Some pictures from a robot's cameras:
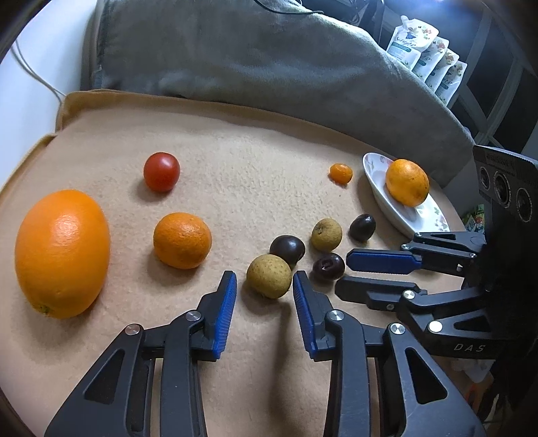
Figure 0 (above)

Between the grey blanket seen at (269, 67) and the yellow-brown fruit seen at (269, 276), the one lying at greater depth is the grey blanket.
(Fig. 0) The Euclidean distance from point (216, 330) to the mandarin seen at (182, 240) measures 53 mm.
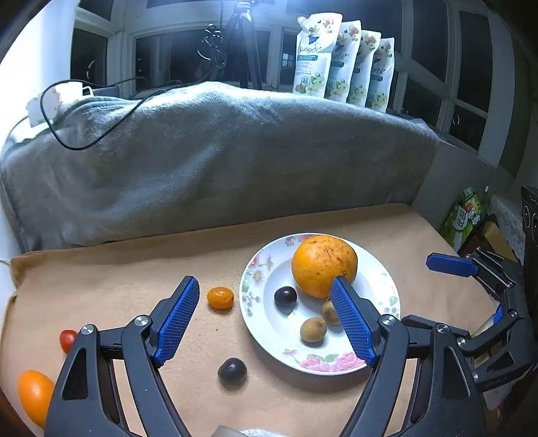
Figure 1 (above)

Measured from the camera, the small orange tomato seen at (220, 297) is 199 mm away.
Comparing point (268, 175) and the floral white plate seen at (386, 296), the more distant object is point (268, 175).
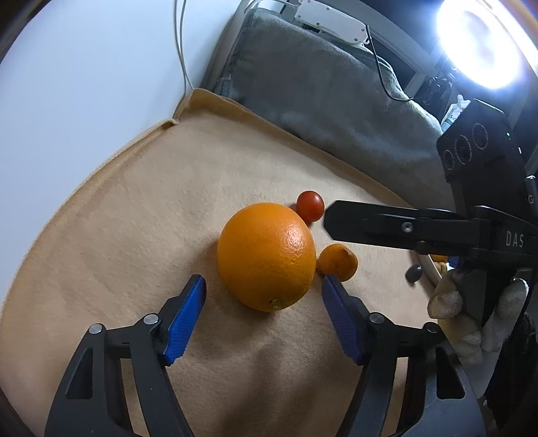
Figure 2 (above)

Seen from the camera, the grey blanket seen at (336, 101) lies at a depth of 260 mm.
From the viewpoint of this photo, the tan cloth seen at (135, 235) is 124 mm away.
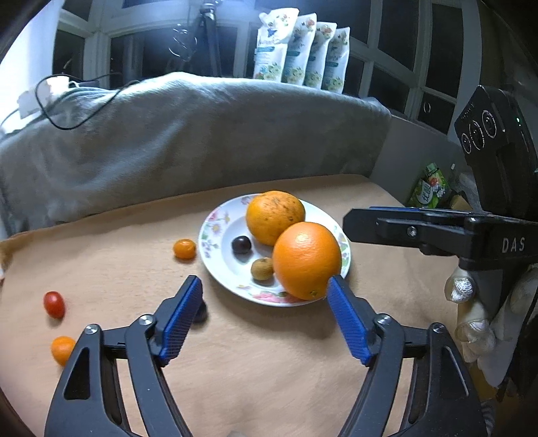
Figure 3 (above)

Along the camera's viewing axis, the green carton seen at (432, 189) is 557 mm out.
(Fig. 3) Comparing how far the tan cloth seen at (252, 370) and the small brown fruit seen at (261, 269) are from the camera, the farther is the small brown fruit.
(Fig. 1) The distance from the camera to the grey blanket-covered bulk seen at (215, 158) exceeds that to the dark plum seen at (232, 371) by 72 mm.
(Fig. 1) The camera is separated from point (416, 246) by 296 mm.
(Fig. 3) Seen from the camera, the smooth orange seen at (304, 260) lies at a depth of 158 mm.
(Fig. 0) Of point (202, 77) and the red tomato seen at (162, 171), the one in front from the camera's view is the red tomato seen at (162, 171).
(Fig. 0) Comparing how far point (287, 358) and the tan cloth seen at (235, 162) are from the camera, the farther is the tan cloth seen at (235, 162).
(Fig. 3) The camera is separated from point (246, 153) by 304 mm.
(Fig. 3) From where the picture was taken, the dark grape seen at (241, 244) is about 237 mm away.
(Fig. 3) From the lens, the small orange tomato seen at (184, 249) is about 225 mm away.
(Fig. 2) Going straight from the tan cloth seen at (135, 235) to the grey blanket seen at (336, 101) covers 309 mm.
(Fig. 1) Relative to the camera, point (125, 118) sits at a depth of 164 mm.
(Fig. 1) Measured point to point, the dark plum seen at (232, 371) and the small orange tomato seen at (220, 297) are 78 mm apart.
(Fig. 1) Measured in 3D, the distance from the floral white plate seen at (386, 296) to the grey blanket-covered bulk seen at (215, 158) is 247 mm.
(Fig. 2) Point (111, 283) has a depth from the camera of 97 mm.
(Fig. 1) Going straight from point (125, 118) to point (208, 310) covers 228 mm.
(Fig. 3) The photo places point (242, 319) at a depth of 185 mm.
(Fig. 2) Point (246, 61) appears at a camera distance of 241 mm.
